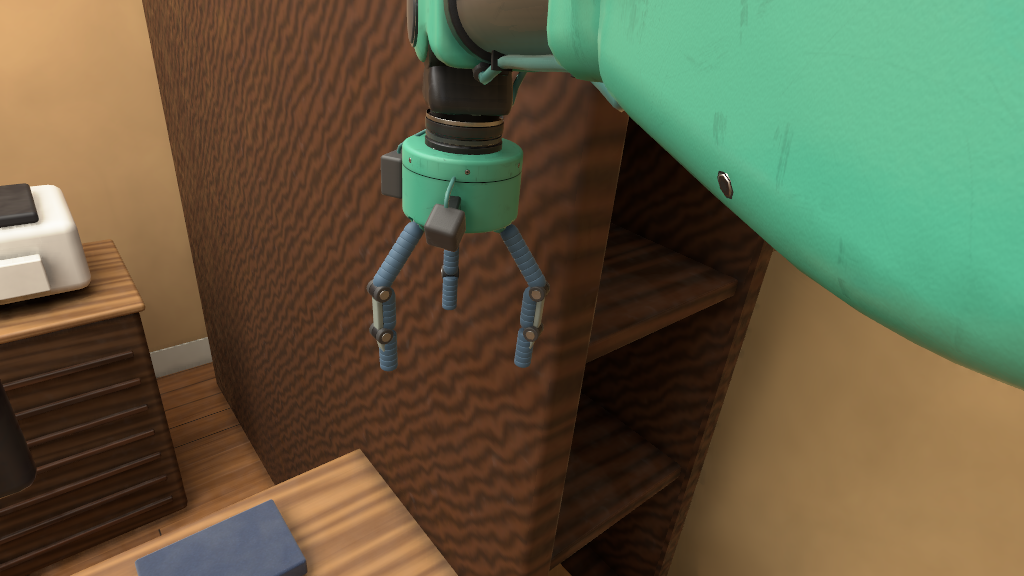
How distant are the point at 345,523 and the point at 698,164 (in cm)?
112.3

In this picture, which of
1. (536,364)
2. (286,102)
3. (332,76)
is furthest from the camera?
(286,102)

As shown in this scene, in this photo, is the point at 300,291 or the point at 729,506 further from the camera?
the point at 729,506

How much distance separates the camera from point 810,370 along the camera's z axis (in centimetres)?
113.4

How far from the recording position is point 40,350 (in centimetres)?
147.3

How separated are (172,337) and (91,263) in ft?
2.77

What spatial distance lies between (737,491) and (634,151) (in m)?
0.85

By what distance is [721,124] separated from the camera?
0.08 m

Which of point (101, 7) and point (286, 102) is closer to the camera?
point (286, 102)

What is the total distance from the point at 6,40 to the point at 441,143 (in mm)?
2135

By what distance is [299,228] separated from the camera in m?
1.18

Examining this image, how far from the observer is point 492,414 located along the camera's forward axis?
2.520 ft

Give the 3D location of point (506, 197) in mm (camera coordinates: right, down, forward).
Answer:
(-4, -73, 465)

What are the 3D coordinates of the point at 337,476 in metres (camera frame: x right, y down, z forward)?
(-0.350, 0.378, 1.156)

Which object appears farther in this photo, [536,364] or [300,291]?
[300,291]

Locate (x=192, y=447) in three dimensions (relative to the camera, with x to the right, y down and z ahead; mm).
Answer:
(-1216, 607, 2193)

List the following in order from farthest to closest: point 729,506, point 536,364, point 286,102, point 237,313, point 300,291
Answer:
1. point 237,313
2. point 729,506
3. point 300,291
4. point 286,102
5. point 536,364

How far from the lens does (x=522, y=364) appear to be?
0.54 m

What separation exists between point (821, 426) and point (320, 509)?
987 mm

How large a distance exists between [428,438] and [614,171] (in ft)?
1.89

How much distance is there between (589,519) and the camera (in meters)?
0.97

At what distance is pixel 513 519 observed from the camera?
0.79m

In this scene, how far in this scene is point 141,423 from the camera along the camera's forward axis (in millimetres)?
1721
